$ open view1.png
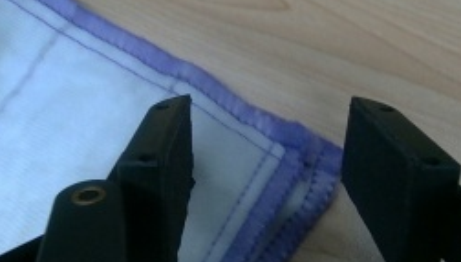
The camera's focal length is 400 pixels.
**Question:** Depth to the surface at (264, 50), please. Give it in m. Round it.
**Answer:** around 0.14 m

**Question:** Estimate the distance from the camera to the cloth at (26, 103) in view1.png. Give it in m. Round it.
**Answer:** around 0.12 m

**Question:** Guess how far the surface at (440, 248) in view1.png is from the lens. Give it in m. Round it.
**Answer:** around 0.07 m

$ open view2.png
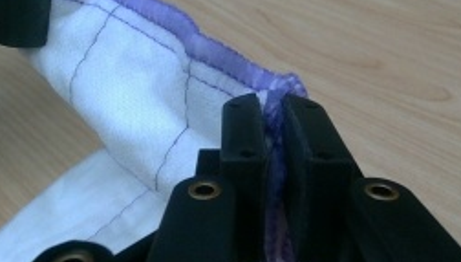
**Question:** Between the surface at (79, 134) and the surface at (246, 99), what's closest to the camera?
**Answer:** the surface at (246, 99)

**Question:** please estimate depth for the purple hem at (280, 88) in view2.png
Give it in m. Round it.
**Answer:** around 0.10 m

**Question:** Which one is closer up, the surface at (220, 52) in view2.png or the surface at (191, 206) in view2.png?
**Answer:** the surface at (191, 206) in view2.png

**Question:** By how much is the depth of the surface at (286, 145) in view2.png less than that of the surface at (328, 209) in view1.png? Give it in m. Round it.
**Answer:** 0.03 m

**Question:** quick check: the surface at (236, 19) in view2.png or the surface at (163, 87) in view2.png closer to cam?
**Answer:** the surface at (163, 87) in view2.png

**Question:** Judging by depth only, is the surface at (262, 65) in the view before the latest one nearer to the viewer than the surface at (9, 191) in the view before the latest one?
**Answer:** no

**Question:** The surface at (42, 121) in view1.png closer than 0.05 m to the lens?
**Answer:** no

